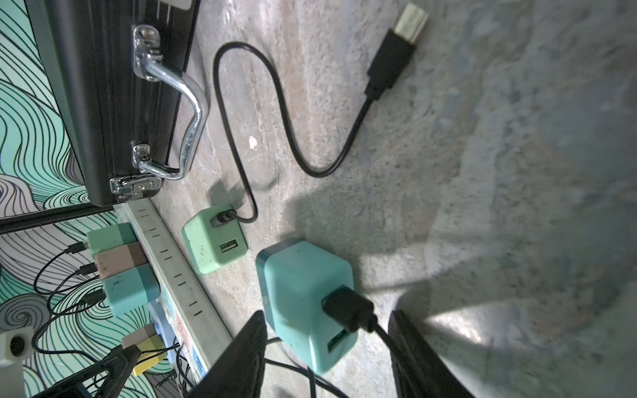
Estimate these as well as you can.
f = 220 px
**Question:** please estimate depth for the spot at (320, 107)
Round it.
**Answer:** The camera is 0.10 metres from the spot at (320, 107).

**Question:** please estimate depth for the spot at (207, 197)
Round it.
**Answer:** The camera is 0.20 metres from the spot at (207, 197).

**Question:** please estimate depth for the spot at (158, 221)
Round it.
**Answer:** The camera is 0.32 metres from the spot at (158, 221).

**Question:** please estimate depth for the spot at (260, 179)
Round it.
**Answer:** The camera is 0.14 metres from the spot at (260, 179).

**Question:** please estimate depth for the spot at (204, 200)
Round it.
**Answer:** The camera is 0.21 metres from the spot at (204, 200).

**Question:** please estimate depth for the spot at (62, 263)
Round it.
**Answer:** The camera is 0.62 metres from the spot at (62, 263).

